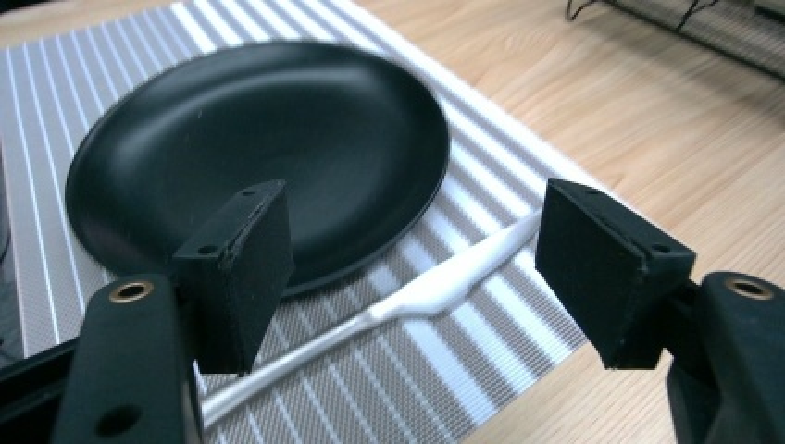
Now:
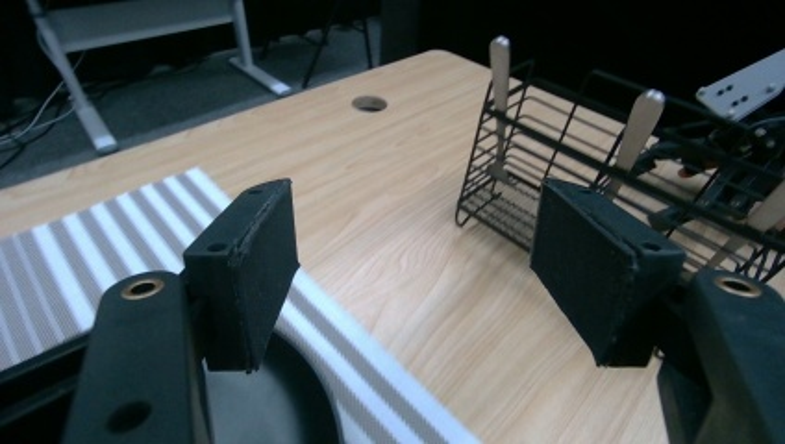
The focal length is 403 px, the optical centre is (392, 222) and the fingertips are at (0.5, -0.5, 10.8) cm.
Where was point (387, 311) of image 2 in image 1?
[489, 75]
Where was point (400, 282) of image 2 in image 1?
[504, 55]
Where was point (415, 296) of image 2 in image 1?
[519, 66]
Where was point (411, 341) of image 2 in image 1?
[513, 96]
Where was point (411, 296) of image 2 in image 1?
[515, 66]
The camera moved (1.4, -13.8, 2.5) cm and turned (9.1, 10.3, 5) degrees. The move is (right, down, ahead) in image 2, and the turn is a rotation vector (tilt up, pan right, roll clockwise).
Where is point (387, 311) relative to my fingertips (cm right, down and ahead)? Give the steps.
Same point in image 1: (489, 75)
Lens distortion: small
Corrected for the turn = (489, 75) rotated by (-9.1, -10.3, -5) degrees = (403, 142)
Shift in y = 142 - 311 = -169 px
Pixels from centre = 142 - 222 = -80 px
Depth = (focal length × move down - pixels from centre × move ahead) / shift = (403 × (-13.8) - (-80) × 2.5) / (-169) = (-5561.4 - (-200)) / (-169) = -5361.4 / (-169) = 31.7 cm
Right of the camera = (x - centre x) × depth / focal length = (387 - 392) × 31.7 / 403 = -0.4 cm
Down from the camera = (y - centre y) × depth / focal length = (311 - 222) × 31.7 / 403 = 7.0 cm
Offset = (right, down, depth) - fingertips = (-0.4, 7.0, 31.7) - (0.5, -0.5, 10.8) = (-0.9, 7.5, 20.9) cm
Between the fingers? no
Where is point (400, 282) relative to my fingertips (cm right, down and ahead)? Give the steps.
Same point in image 1: (504, 55)
Lens distortion: small
Corrected for the turn = (504, 55) rotated by (-9.1, -10.3, -5) degrees = (414, 124)
Shift in y = 124 - 282 = -158 px
Pixels from centre = 124 - 222 = -98 px
Depth = (focal length × move down - pixels from centre × move ahead) / shift = (403 × (-13.8) - (-98) × 2.5) / (-158) = (-5561.4 - (-245)) / (-158) = -5316.4 / (-158) = 33.6 cm
Right of the camera = (x - centre x) × depth / focal length = (400 - 392) × 33.6 / 403 = 0.7 cm
Down from the camera = (y - centre y) × depth / focal length = (282 - 222) × 33.6 / 403 = 5.0 cm
Offset = (right, down, depth) - fingertips = (0.7, 5.0, 33.6) - (0.5, -0.5, 10.8) = (0.2, 5.5, 22.8) cm
Between the fingers? no
